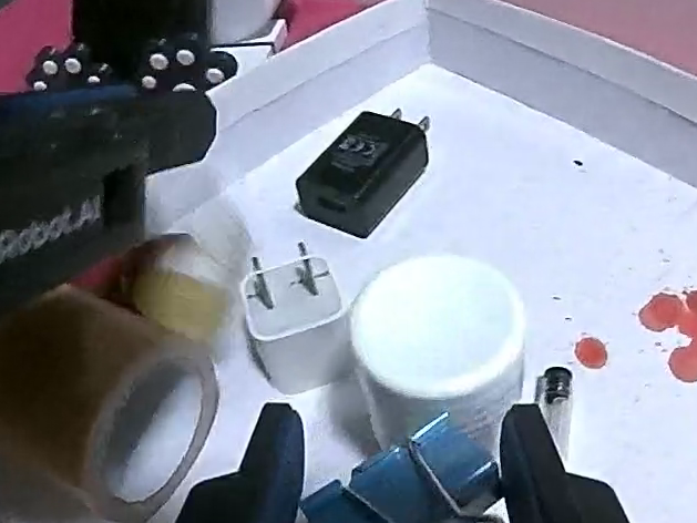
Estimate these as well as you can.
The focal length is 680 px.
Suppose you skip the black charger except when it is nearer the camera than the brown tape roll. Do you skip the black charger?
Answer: Yes
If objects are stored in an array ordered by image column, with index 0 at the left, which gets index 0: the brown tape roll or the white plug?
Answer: The brown tape roll
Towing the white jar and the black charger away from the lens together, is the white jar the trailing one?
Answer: Yes
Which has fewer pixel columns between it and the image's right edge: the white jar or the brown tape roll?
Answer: The white jar
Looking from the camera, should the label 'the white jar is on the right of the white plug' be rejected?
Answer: No
